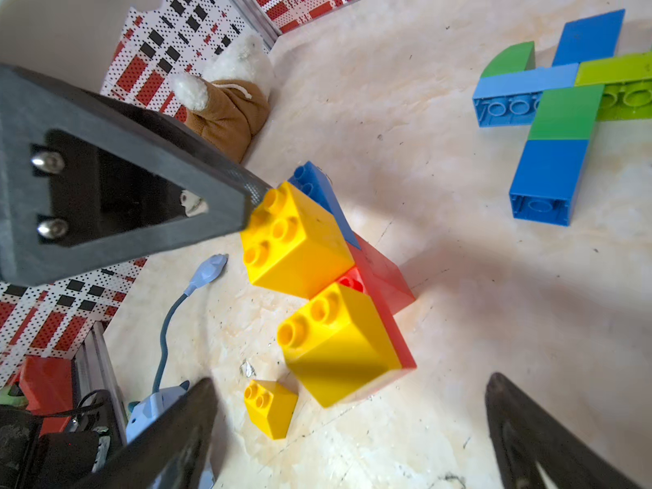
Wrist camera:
Judging by the picture, is the gripper right of the yellow square brick at (297,253) or left of it?
A) left
B) right
-> B) right
Imagine someone sliding the yellow square brick at (297,253) over to the blue brick at (544,189). Right or left, in the image?
A) right
B) left
-> A) right
Imagine the robot picked up the blue brick at (544,189) and placed it at the yellow square brick at (297,253). Would it have moved the object closer to the camera or farther from the camera?
A) closer
B) farther
-> A) closer
